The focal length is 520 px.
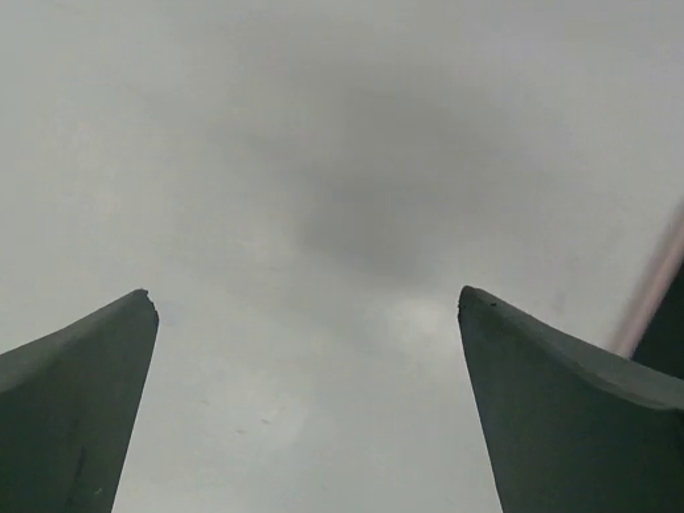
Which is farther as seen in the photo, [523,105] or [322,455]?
[322,455]

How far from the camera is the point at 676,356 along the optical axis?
0.291m

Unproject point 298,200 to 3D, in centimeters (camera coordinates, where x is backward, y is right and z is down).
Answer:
(-30.2, -2.6, -3.3)

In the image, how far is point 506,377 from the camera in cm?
11.8

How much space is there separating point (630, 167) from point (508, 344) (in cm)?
22.5

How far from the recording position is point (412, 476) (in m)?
0.314

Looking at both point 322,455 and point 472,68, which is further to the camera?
point 322,455

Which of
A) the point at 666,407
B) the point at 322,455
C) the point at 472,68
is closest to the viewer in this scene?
the point at 666,407

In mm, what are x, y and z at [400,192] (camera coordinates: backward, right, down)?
(-299, 33, -37)

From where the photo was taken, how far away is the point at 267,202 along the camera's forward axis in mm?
302

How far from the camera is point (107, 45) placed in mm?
298

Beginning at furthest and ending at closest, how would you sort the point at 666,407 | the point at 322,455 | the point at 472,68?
the point at 322,455 > the point at 472,68 > the point at 666,407

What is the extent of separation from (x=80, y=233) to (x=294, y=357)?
0.501ft

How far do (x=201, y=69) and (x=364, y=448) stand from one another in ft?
0.808

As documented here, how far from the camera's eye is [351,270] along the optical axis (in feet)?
0.998

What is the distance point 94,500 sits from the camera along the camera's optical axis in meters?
0.107

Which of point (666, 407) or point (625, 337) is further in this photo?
point (625, 337)

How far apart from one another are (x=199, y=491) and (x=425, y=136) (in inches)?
10.09

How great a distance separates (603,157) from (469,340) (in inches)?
7.86

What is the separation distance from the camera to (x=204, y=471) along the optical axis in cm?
32.0

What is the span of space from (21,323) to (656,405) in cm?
34.7

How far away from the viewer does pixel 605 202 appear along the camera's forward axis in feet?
0.965

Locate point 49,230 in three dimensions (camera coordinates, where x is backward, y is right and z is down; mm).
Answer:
(-310, -182, -16)
